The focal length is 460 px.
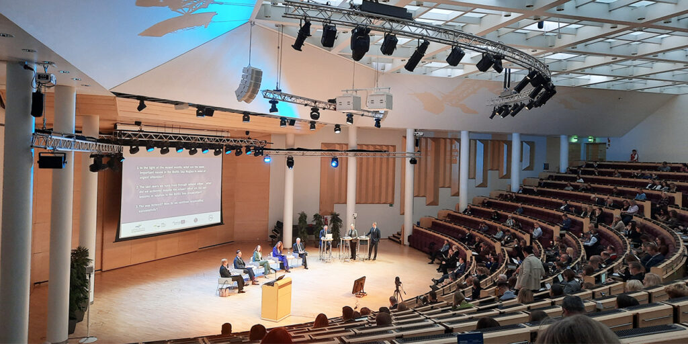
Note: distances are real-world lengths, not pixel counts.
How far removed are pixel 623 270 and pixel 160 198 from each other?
11869mm

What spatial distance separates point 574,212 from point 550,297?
10.2 metres

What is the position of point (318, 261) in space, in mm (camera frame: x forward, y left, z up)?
(15461, 851, -3008)

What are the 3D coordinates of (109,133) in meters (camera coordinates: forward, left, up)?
(13.27, 6.79, 1.12)

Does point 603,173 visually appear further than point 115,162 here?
Yes

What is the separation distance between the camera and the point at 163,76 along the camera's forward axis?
27.8 feet

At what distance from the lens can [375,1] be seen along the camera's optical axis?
7297 millimetres

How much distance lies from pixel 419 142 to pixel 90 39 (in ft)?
51.6

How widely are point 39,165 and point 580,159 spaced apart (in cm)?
2470

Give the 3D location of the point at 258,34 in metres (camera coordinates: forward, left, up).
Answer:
(9.84, 1.84, 2.95)

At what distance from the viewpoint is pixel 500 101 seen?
1230 centimetres

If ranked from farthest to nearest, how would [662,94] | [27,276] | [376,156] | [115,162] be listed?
[662,94], [376,156], [115,162], [27,276]

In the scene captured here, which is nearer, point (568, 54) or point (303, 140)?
point (568, 54)

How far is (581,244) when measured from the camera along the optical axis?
10961 mm

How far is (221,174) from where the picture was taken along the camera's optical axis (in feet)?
52.5

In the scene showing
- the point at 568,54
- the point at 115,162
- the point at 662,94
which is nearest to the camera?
the point at 115,162

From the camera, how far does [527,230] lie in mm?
15289

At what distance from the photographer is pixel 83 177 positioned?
1012 centimetres

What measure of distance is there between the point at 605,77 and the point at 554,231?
7.27 metres

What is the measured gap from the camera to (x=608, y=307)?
174 inches

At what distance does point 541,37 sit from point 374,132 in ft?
30.4

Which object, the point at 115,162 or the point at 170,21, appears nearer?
the point at 170,21

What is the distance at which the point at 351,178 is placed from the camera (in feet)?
58.8
